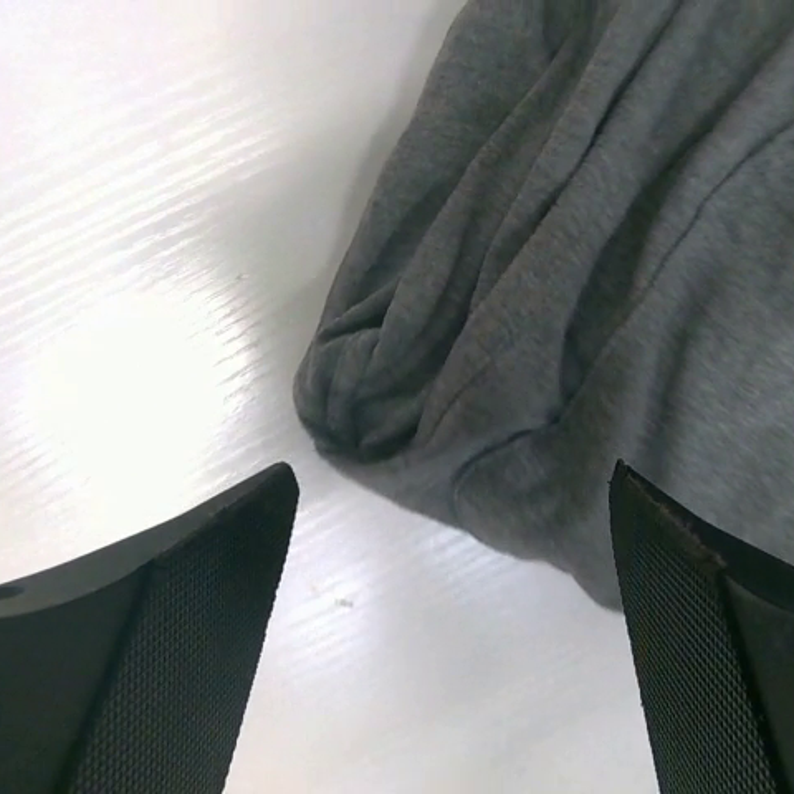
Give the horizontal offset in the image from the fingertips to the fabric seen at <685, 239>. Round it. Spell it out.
Right: six centimetres.

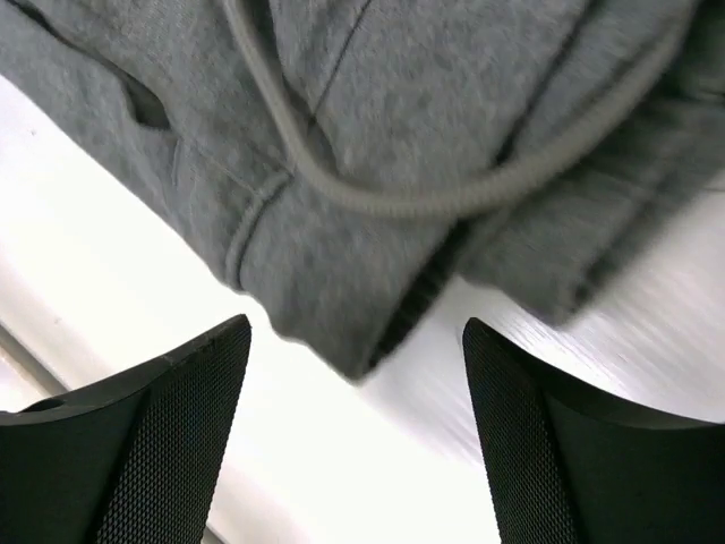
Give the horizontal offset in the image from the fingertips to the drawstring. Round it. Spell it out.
Right: four centimetres.

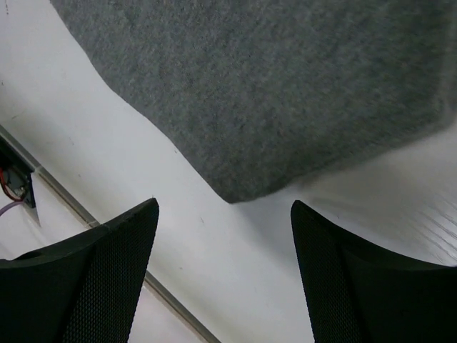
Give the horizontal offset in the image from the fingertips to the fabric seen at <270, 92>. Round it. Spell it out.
Right: two centimetres.

